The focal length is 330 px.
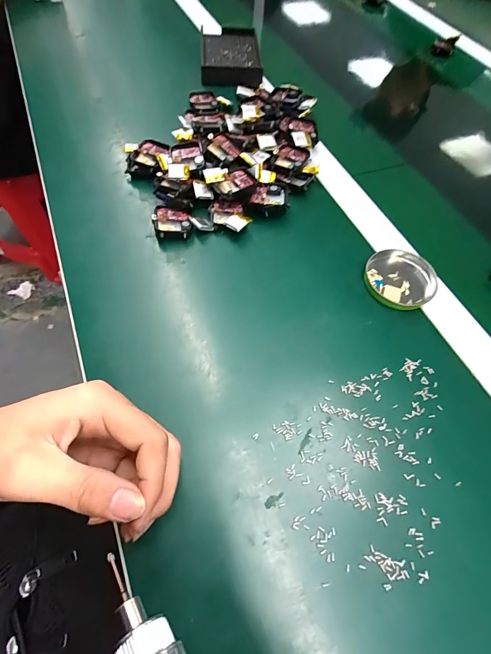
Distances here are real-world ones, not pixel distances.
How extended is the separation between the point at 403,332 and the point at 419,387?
51 millimetres

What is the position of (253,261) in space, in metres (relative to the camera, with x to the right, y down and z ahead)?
(0.009, -0.066, 0.334)

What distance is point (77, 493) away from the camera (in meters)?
0.15

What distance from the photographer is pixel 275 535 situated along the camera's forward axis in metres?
0.22

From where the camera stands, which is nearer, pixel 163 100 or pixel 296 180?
pixel 296 180

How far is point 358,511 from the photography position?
22.4 centimetres

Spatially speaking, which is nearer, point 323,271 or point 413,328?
point 413,328

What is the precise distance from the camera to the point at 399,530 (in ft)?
0.72

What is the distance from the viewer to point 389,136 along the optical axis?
138.0cm

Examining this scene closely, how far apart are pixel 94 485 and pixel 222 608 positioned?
11.4 centimetres

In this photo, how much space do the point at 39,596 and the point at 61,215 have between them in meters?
0.33

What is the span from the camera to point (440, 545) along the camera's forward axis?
0.711ft

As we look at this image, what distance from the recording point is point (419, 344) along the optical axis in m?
0.29

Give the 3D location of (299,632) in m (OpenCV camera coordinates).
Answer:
(0.032, 0.180, 0.193)

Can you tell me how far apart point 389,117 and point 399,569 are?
5.092ft

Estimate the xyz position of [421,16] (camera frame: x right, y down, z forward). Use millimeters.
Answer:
(414, -729, 772)

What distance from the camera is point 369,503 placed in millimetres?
226

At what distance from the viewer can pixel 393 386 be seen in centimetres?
26.9

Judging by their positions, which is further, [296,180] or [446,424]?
[296,180]

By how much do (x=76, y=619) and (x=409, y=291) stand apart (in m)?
0.39

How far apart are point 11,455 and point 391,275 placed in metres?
0.33

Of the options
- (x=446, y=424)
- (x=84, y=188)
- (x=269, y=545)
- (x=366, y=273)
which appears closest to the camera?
(x=269, y=545)

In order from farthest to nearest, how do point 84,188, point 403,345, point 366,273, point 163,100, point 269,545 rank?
1. point 163,100
2. point 84,188
3. point 366,273
4. point 403,345
5. point 269,545
